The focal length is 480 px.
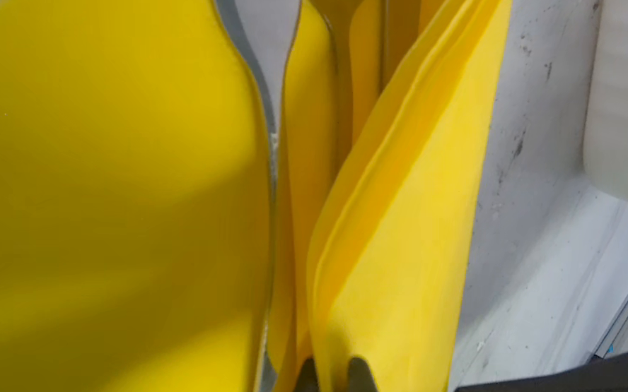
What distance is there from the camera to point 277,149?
0.359ft

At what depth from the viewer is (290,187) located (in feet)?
0.380

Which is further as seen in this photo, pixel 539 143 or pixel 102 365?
pixel 539 143

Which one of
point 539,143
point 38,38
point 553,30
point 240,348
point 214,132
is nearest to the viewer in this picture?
point 38,38

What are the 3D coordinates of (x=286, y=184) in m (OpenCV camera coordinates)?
(-0.006, -0.003, 0.115)

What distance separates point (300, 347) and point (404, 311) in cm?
2.4

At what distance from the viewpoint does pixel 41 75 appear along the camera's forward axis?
2.85 inches

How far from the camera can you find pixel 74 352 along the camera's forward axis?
0.092 m

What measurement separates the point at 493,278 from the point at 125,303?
7.23 inches

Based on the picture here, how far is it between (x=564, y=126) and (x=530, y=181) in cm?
4.3

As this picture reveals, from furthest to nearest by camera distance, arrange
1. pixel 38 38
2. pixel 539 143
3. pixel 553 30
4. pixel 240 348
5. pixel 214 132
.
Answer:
1. pixel 539 143
2. pixel 553 30
3. pixel 240 348
4. pixel 214 132
5. pixel 38 38

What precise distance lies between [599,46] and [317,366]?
240mm

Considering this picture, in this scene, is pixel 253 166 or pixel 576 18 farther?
pixel 576 18

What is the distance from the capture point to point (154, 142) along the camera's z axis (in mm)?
88

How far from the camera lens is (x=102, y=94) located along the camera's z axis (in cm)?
7.9

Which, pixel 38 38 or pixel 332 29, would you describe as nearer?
pixel 38 38

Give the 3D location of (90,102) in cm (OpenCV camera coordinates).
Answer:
(-3.6, -1.5, 7.9)

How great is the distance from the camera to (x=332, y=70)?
113 millimetres

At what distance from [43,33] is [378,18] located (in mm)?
74

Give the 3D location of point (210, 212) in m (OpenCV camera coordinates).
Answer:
(-0.021, 0.002, 0.103)

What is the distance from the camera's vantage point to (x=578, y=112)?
26.2 centimetres

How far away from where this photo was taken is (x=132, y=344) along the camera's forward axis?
0.100m
